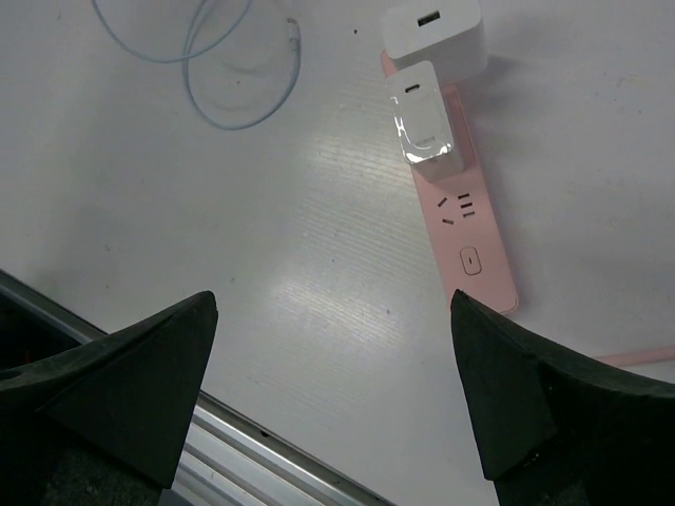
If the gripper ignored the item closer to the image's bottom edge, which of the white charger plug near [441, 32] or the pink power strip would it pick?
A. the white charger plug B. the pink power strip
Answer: A
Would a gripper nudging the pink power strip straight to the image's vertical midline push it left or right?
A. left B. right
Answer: A
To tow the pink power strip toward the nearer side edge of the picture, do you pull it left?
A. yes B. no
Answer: B
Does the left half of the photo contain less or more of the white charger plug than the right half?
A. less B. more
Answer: A
